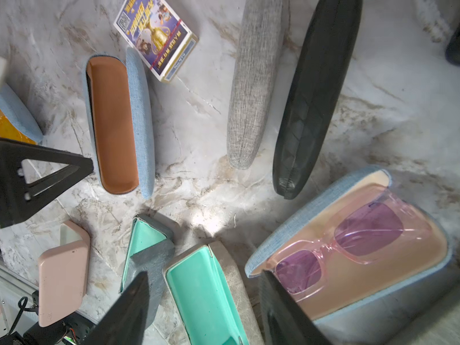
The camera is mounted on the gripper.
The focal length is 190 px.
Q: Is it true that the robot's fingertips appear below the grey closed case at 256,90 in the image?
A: yes
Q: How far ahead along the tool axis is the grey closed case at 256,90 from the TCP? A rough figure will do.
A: 10 cm
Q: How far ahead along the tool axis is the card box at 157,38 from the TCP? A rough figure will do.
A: 19 cm
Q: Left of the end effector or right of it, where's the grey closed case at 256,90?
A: right
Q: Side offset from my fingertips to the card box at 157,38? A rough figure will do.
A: left 6 cm
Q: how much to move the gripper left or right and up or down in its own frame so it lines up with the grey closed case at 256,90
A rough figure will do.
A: right 4 cm / up 7 cm
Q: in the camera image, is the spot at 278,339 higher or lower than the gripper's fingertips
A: lower
